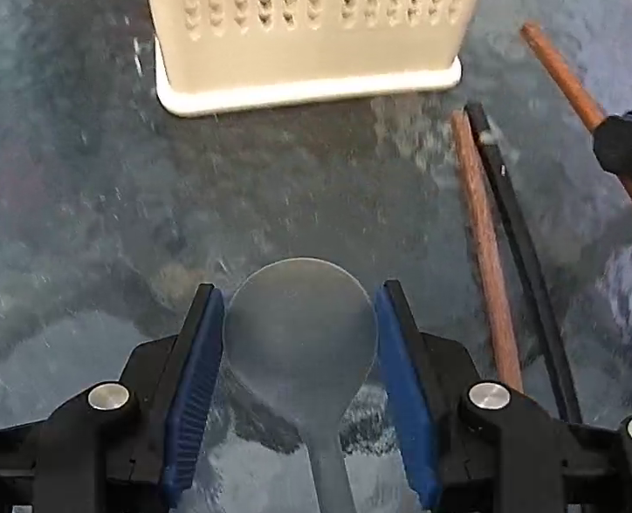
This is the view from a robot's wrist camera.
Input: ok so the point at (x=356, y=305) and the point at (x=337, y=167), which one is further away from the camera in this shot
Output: The point at (x=337, y=167)
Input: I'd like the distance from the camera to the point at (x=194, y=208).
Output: 18.3 centimeters
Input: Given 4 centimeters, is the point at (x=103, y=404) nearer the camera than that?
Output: No
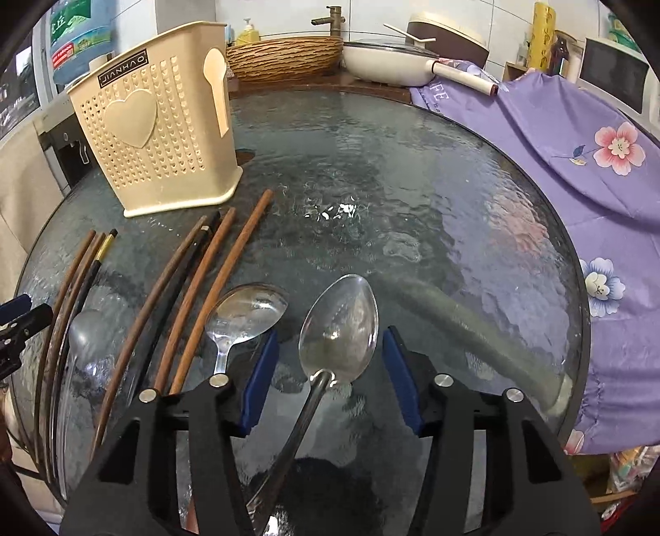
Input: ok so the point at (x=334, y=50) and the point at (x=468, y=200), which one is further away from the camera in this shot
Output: The point at (x=334, y=50)
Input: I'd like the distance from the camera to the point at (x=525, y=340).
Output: 12.5 centimeters
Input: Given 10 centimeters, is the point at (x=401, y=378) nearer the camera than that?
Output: Yes
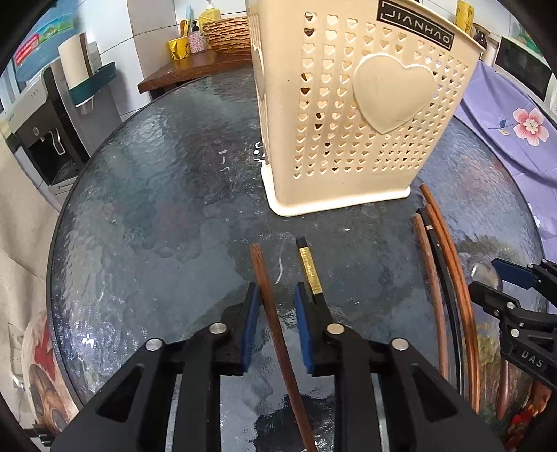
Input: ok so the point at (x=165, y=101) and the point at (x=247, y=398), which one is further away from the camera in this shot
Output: The point at (x=165, y=101)
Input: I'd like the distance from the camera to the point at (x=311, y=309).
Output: 9.0 centimeters
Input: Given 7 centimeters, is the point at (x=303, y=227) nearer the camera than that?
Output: No
